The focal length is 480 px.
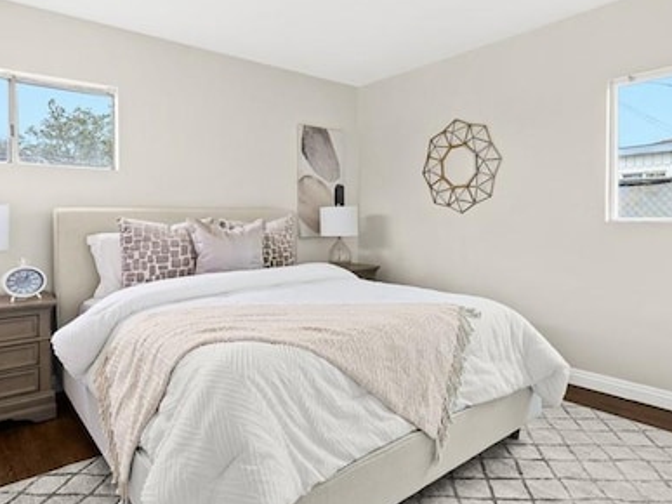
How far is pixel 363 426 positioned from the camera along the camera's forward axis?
5.26ft

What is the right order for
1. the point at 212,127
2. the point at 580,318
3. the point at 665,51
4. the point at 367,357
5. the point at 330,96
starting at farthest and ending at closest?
the point at 330,96 → the point at 212,127 → the point at 580,318 → the point at 665,51 → the point at 367,357

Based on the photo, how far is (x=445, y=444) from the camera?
6.10 ft

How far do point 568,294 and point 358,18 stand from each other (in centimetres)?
231

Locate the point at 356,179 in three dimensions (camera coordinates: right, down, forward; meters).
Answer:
(0.21, -0.72, 4.67)

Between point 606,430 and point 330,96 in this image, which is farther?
point 330,96

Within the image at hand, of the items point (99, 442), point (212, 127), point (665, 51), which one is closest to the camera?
point (99, 442)

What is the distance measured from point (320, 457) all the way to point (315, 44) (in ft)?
9.90

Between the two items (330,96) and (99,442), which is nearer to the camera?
(99,442)

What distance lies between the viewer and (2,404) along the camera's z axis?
259cm

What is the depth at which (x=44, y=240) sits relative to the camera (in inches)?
120

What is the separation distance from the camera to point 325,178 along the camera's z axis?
443 centimetres

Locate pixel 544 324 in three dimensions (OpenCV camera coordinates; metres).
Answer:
(1.46, 0.49, 3.30)

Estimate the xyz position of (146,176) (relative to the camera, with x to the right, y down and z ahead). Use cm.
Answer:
(-134, -55, 343)

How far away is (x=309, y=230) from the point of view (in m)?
4.35

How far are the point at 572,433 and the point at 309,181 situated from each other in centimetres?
284

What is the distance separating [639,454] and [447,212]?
2.15 meters

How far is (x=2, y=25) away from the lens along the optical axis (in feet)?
9.33

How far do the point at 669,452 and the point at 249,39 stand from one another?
3538 millimetres

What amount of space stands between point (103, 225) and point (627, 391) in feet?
11.3

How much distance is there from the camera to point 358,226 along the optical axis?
4706mm

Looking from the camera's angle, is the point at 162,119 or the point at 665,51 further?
the point at 162,119

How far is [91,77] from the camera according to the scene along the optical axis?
316cm
